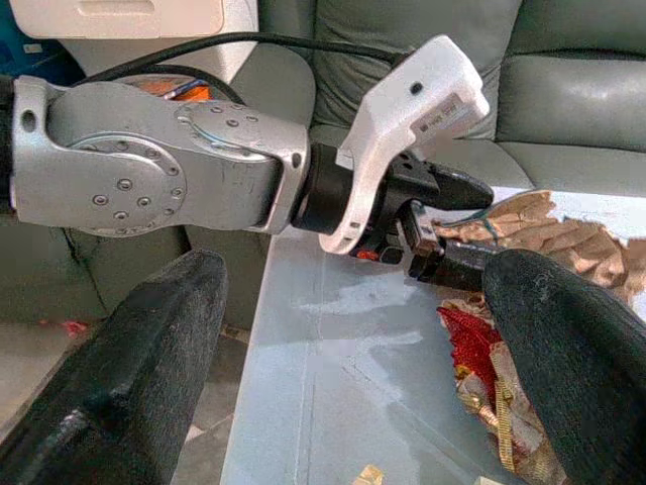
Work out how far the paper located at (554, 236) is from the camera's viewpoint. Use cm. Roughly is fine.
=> Roughly 23cm.
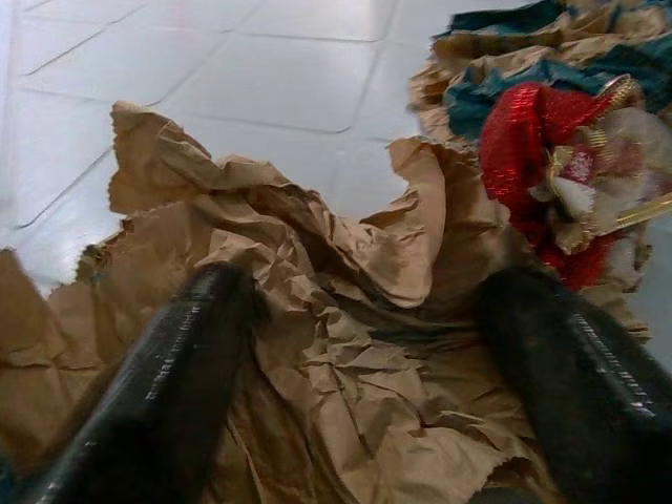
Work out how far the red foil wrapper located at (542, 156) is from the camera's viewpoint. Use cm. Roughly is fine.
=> Roughly 10cm.
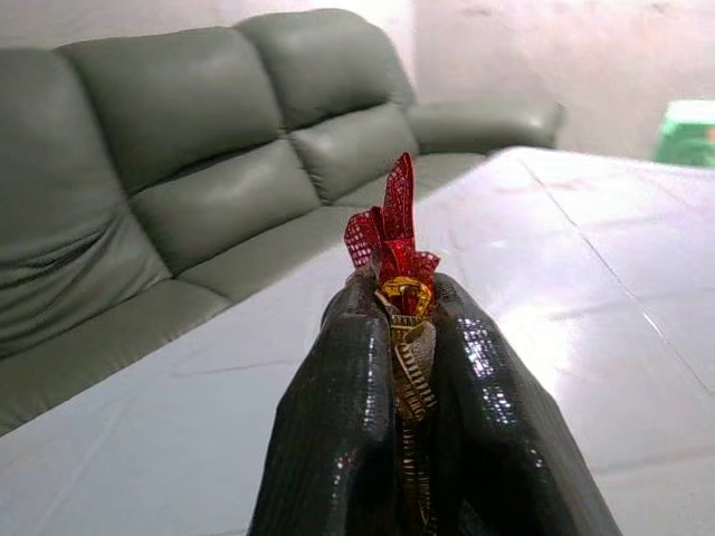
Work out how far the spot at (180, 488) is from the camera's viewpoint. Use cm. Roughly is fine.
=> Roughly 23cm.
